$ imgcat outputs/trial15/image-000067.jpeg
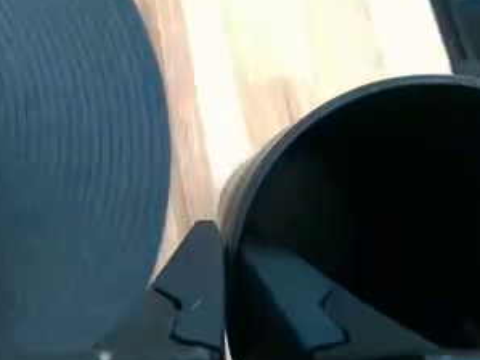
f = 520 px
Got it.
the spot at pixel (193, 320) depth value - 2.6 inches
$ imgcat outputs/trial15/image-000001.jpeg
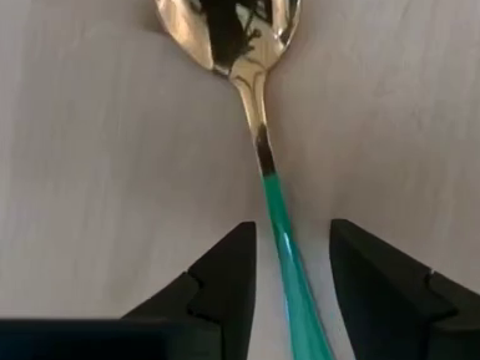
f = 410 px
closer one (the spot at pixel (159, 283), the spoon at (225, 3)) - The spoon at (225, 3)
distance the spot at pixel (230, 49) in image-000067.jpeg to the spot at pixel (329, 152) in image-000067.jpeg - 5.9 inches
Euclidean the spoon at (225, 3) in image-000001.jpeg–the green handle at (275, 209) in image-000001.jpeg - 2.1 inches
